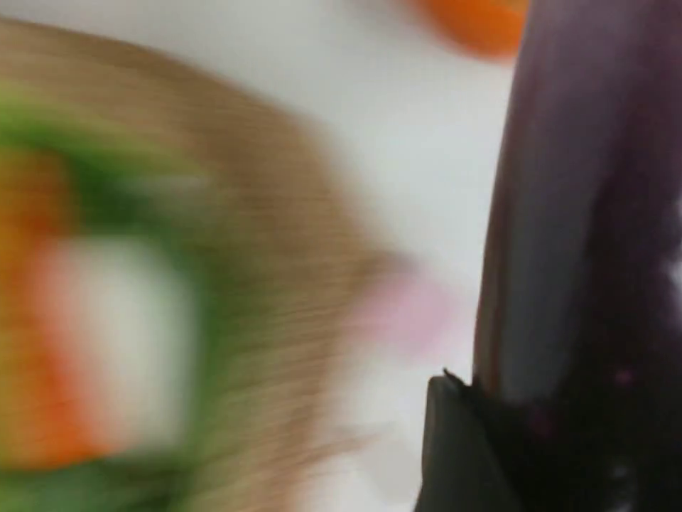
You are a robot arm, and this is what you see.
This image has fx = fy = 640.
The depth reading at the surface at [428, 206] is 11.1 inches.
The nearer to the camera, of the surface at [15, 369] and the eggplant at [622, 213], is the eggplant at [622, 213].
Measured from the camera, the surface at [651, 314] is 3.2 inches away.
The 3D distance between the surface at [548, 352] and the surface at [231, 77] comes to 9.2 inches.
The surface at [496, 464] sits 3.4 inches from the camera.
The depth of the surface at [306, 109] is 11.1 inches.
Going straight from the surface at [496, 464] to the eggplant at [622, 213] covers 1.4 inches.
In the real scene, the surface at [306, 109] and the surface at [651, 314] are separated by 8.7 inches, point to point.
